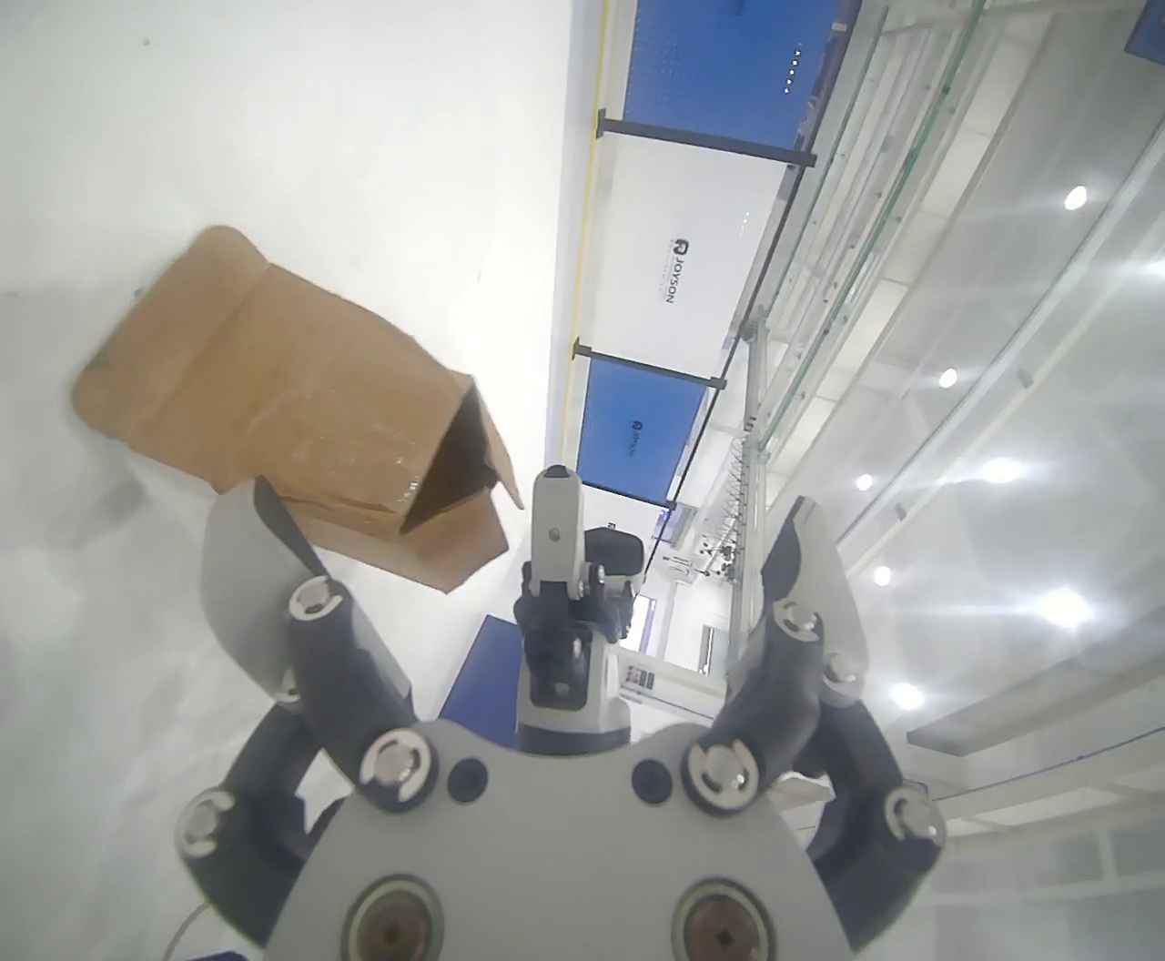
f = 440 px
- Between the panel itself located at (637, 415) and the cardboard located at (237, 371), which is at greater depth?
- The panel itself is further away.
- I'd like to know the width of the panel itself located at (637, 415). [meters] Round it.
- Somewhere near 0.93 meters.
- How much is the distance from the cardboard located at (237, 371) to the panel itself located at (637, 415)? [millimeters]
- My estimate is 3755 millimeters.
